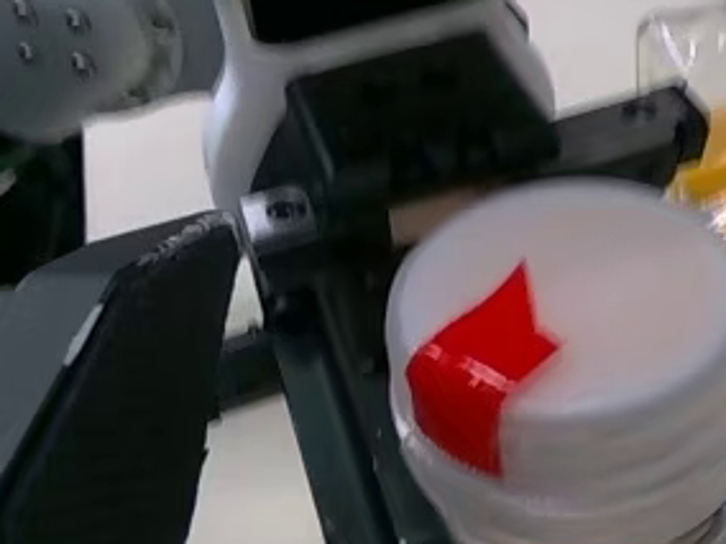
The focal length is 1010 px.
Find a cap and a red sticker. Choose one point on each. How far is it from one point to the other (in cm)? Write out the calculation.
Cap: pixel (573, 346), depth ~ 9.2 cm
Red sticker: pixel (466, 374), depth ~ 9.0 cm
Gap in the image plane ~ 1.0 cm
Depth gap = 9.2 - 9.0 = 0.2 cm
Straight-line distance = sqrt(gap in the image plane**2 + depth gap**2) = sqrt(1.0**2 + 0.2**2) = 1.0 cm
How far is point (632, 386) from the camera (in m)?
0.088
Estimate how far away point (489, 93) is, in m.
0.153
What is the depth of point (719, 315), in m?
0.095
